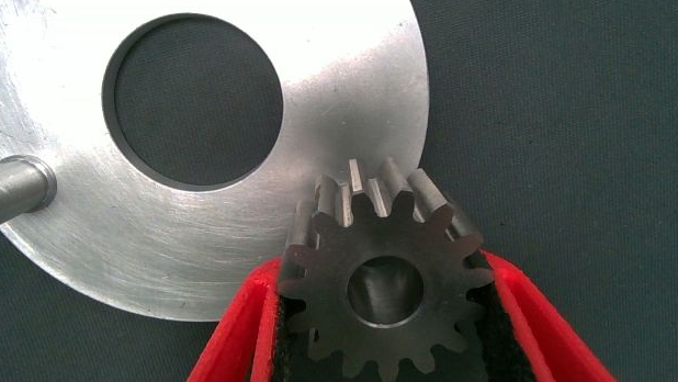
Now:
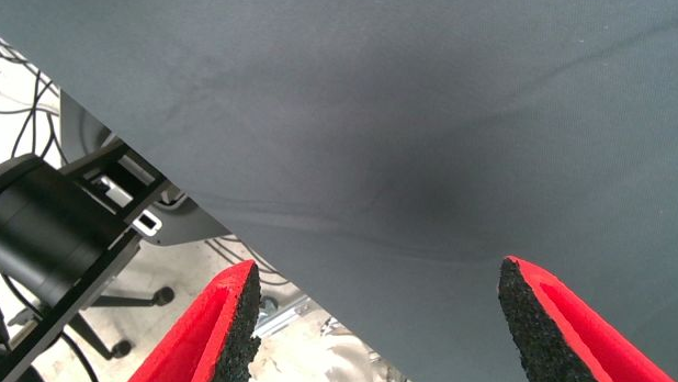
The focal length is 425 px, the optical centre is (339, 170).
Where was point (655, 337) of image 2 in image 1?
out of view
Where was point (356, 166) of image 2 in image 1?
out of view
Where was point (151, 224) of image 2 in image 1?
out of view
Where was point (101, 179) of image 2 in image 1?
out of view
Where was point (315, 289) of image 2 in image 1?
out of view
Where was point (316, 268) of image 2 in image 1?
out of view
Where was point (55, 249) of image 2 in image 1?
out of view
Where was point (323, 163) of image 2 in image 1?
out of view
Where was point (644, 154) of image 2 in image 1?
out of view
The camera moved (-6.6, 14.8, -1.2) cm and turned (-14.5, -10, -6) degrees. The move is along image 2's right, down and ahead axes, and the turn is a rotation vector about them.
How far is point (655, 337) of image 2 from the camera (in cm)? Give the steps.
Match in image 1: out of view, so can't triangulate
Estimated depth ≈ 27.0 cm
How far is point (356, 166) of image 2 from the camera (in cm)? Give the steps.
Match in image 1: out of view, so can't triangulate
Estimated depth ≈ 24.1 cm
